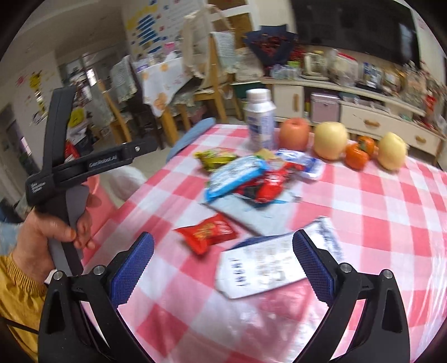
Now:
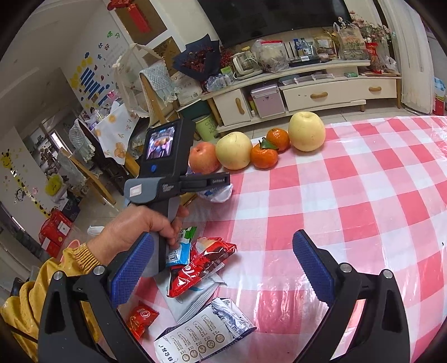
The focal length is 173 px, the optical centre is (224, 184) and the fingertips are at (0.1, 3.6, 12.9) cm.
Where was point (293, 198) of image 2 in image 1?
[380, 205]
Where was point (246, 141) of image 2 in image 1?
[345, 136]
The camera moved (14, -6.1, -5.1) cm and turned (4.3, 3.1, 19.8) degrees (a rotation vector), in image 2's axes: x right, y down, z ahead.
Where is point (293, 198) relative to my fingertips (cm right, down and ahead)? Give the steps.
Match in image 1: (380, 205)
Lens distortion: too large to triangulate
Depth by eye ≈ 26.4 cm
Right of the camera ≈ 11.2 cm
Down from the camera ≈ 2.2 cm
From the fingertips = (right, down, depth) − fingertips = (11.2, 2.2, 26.4) − (0.1, 3.6, 12.9) = (11.1, -1.4, 13.5) cm
Would the fingertips close on that exact spot? no
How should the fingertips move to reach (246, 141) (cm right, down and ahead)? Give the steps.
Match in image 1: (345, 136)
Lens distortion: too large to triangulate
Depth by eye ≈ 33.8 cm
Right of the camera ≈ 4.3 cm
Down from the camera ≈ -8.8 cm
From the fingertips = (right, down, depth) − fingertips = (4.3, -8.8, 33.8) − (0.1, 3.6, 12.9) = (4.2, -12.4, 20.9) cm
Would the fingertips close on that exact spot? no
